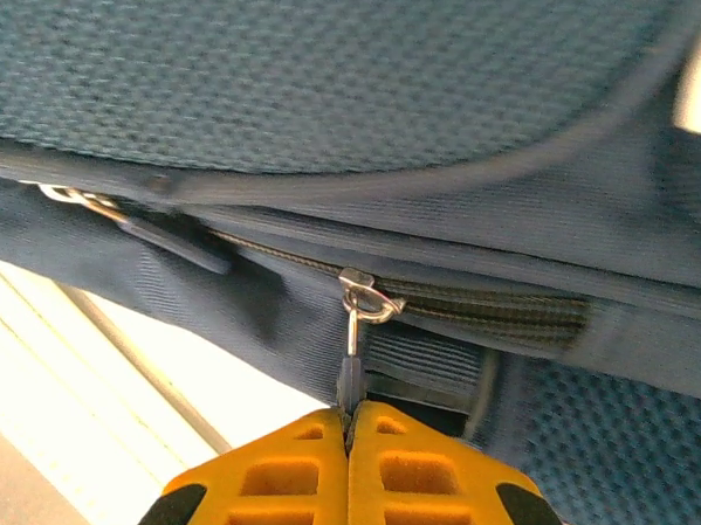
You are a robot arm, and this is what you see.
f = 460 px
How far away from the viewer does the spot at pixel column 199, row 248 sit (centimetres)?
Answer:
11.1 centimetres
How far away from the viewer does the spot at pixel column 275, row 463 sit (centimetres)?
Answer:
7.1 centimetres
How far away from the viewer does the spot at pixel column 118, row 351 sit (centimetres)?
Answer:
21.3 centimetres
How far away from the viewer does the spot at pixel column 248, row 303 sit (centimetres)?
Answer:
12.2 centimetres
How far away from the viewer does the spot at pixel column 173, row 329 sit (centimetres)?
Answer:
19.4 centimetres
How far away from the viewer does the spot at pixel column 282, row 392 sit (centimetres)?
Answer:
18.5 centimetres
